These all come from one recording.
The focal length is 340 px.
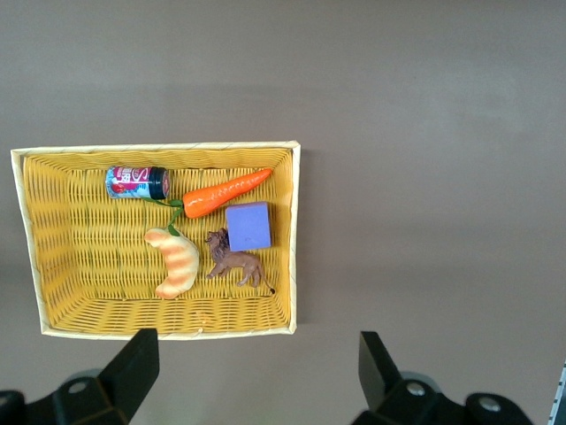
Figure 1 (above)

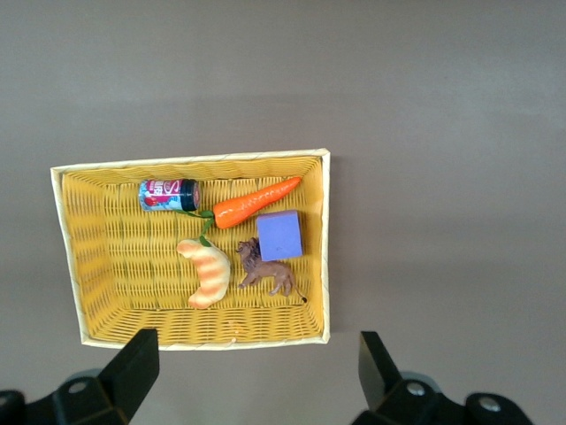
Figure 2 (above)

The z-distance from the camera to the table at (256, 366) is 60.1 cm.
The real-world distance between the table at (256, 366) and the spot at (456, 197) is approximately 44.2 cm.
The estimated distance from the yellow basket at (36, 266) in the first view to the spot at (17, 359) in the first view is 21.9 cm.
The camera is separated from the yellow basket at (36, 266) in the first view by 49.7 cm.
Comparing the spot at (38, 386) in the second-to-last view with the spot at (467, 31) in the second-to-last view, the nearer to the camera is the spot at (467, 31) in the second-to-last view.
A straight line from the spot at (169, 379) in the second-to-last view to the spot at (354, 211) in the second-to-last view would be 44.0 cm long.
